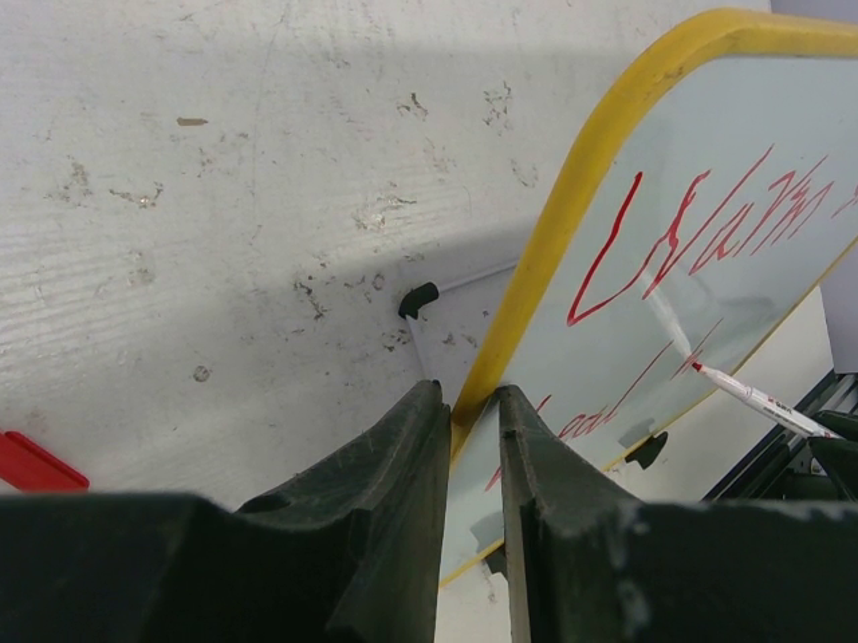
Which half of the frame is the worse place to drop a tool that must not touch the white marker at (747,394), left or right?
Right.
Pushed sideways the short way to the frame's border, which border does the white marker at (747,394) hit, left or right?
Right.
